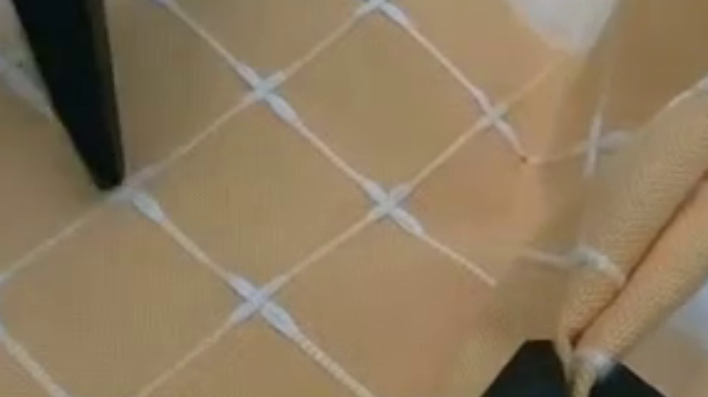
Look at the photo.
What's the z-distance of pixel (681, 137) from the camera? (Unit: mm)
Pixel (681, 137) sits about 110 millimetres away.
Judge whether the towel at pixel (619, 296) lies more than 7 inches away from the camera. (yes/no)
no
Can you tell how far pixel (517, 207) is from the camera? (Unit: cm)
I'd say 17.4 centimetres.
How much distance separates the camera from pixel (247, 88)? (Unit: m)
0.177 metres or so.
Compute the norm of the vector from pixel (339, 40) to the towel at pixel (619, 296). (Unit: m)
Around 0.101 metres, point to point.
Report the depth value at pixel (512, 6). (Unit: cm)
The depth is 19.7 centimetres.
